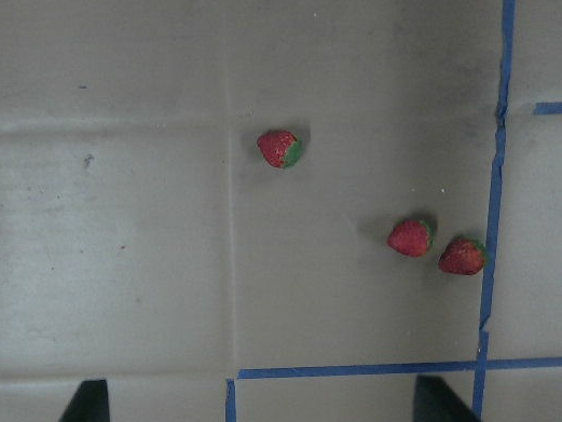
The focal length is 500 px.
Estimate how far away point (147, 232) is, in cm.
44.8
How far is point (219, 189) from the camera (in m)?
0.44
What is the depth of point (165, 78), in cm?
41.8
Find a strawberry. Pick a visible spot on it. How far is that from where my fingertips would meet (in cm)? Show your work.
Where the fingertips would meet: pixel (258, 391), depth ≈ 16.0 cm
Strawberry: pixel (464, 257), depth ≈ 43.6 cm
Forward = object depth − fingertip depth = 43.6 − 16.0 = 27.6 cm
Right of the fingertips ≈ 20.0 cm
Down from the fingertips ≈ -1.8 cm
Straight-line distance = √(forward² + right² + down²) = √(27.6² + 20.0² + (-1.8)²) = 34.1 cm
